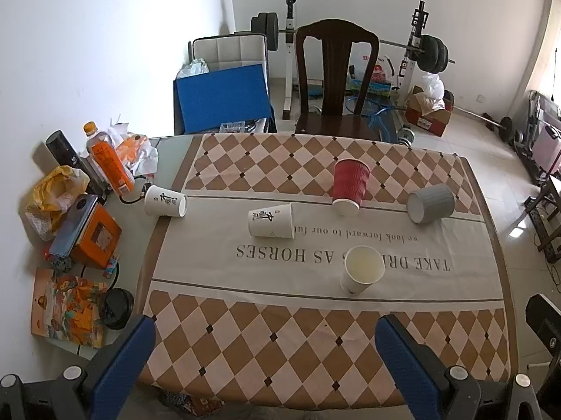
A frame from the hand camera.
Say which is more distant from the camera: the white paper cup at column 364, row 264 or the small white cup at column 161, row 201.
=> The more distant is the small white cup.
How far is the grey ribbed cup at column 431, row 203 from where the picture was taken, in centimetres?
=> 51.5 cm, roughly.
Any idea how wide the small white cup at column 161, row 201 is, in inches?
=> Around 2.4 in across.
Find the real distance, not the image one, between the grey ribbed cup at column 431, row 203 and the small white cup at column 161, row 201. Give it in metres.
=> Somewhere around 0.620 m.
